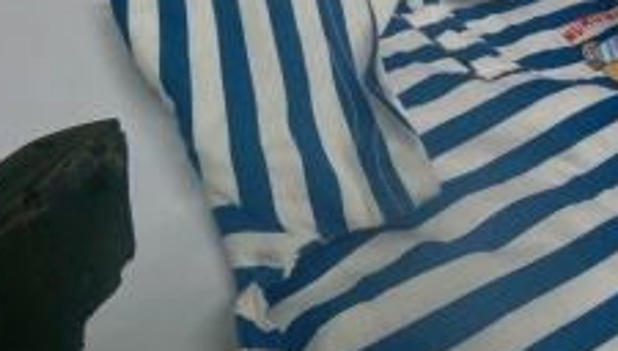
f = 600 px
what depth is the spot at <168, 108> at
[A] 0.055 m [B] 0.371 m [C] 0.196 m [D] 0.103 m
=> [C]
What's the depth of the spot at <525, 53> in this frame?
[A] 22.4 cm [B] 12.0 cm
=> [A]
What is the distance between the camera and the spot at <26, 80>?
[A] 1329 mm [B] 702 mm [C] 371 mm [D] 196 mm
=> [D]
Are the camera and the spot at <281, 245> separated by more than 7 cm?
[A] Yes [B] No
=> [A]
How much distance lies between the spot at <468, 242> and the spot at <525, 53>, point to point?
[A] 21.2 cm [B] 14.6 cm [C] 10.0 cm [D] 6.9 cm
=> [C]
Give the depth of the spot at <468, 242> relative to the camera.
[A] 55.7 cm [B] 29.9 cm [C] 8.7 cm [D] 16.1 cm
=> [D]
